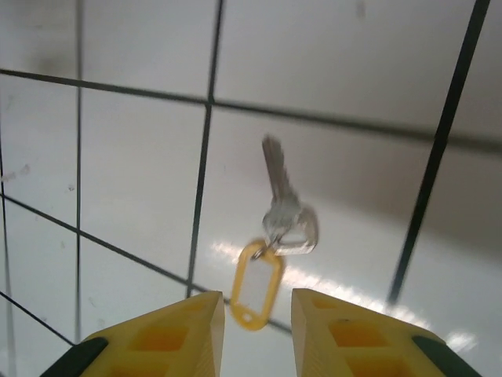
> If the white floor tile at (134,157) were in the middle of the frame, which direction, left or right, would the camera turn to put the keys at (281,214) there instead?
right
> After a quarter turn to the left, which edge would the white floor tile at (134,157) be closer to, the bottom or top?
bottom
